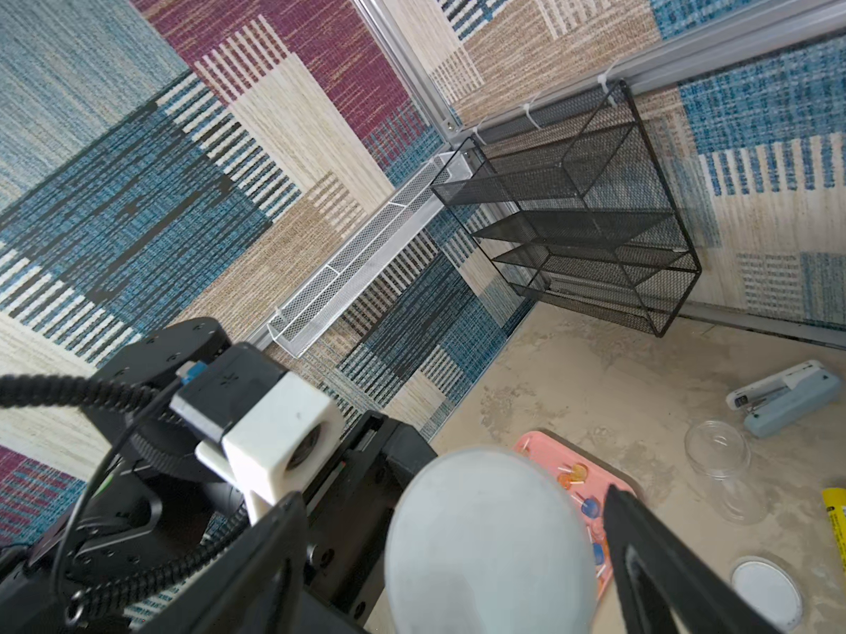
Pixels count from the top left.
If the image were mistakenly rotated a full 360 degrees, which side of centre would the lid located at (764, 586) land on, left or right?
Right
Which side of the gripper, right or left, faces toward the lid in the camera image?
Right
